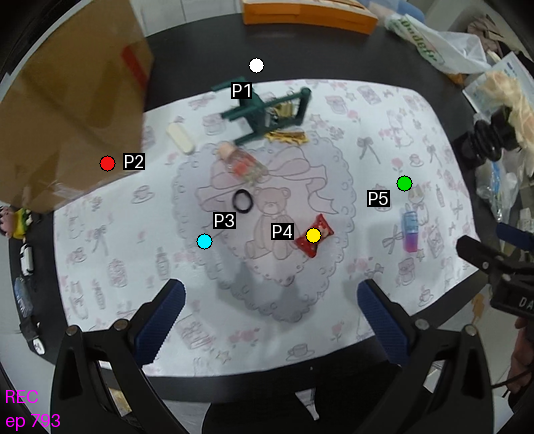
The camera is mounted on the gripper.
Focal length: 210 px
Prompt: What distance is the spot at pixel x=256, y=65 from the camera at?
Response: Roughly 27.7 centimeters

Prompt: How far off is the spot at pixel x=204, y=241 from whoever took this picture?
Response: Roughly 23.0 centimeters

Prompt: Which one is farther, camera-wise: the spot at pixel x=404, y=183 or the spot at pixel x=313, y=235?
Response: The spot at pixel x=404, y=183

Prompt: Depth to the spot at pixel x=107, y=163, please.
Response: Roughly 18.5 centimeters

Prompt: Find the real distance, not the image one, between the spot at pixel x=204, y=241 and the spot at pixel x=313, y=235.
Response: Roughly 12.4 centimeters

